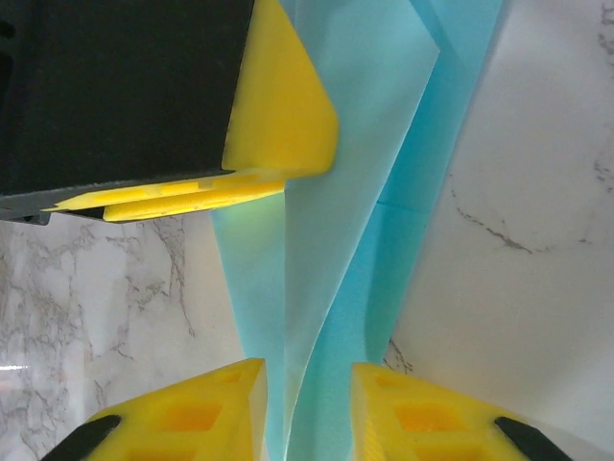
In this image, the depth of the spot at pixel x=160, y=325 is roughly 15 centimetres.
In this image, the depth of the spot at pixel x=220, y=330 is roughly 13 centimetres.
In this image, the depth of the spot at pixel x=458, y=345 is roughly 9 centimetres.
